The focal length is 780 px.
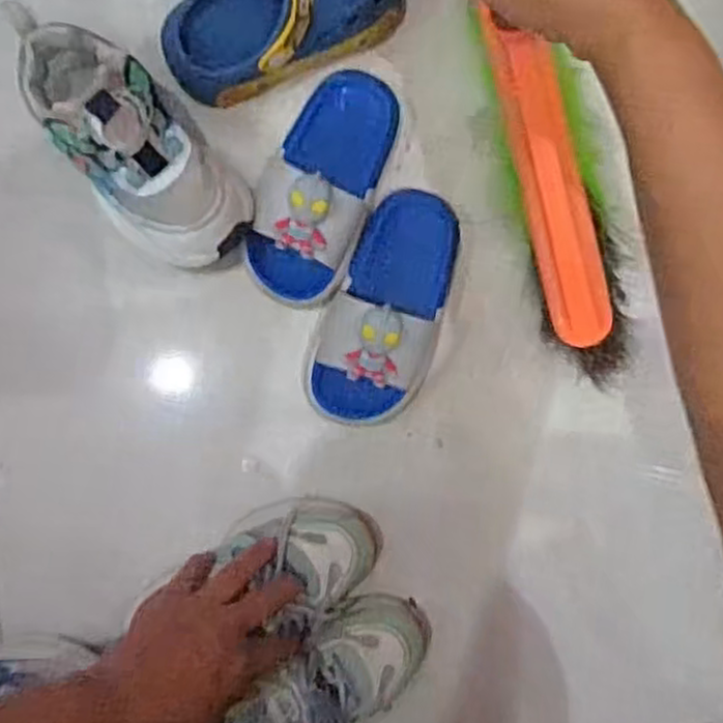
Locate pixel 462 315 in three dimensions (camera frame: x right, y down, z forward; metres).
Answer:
(0.075, -0.034, 0.579)

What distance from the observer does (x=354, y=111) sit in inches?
22.07

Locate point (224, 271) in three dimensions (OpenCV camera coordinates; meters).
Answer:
(-0.098, -0.063, 0.566)

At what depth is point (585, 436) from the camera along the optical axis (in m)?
0.57

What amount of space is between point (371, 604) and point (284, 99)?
0.37m

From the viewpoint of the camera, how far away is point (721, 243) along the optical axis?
0.27 metres

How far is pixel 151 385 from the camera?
0.57 metres

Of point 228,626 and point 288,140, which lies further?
point 288,140

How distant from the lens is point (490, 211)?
22.67 inches

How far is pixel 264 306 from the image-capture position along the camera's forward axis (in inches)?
22.30

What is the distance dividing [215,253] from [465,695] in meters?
0.36

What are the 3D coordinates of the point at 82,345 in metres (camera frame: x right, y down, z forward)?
(-0.198, -0.011, 0.568)

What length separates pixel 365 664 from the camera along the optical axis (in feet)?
1.70

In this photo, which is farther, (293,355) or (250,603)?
(293,355)

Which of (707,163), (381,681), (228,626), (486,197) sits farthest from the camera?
(486,197)

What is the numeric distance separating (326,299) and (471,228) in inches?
4.76

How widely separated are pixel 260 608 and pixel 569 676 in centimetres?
24.2

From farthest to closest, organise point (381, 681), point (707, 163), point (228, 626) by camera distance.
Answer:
point (381, 681) > point (228, 626) > point (707, 163)

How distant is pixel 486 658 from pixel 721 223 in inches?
16.04

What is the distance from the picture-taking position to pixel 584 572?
57.0 centimetres

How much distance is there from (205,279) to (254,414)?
0.10 m

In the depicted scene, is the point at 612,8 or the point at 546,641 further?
the point at 546,641

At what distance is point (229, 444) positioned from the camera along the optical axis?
574 millimetres
